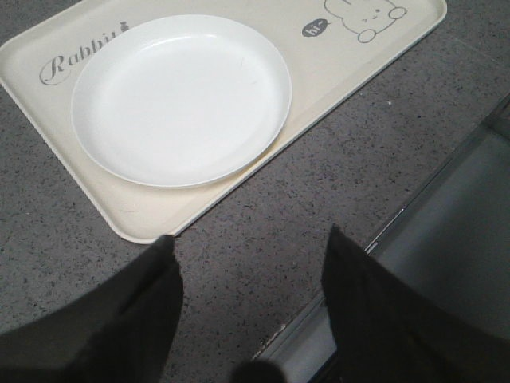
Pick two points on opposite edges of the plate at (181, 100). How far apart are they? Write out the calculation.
Physical span ≈ 18.4 cm
Opposite edges: (72, 101), (290, 101)
Apparent span = 290 - 72 = 218 px
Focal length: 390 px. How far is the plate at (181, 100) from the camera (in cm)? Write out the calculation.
Distance = focal length · physical span / apparent span = 390 · 18.4 / 218 = 32.9 cm
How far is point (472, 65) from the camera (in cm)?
36.0
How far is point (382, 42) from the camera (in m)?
0.38
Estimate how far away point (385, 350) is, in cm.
8.1
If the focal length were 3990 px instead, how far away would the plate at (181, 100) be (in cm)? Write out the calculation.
Distance = focal length · physical span / apparent span = 3990 · 18.4 / 218 = 336.8 cm
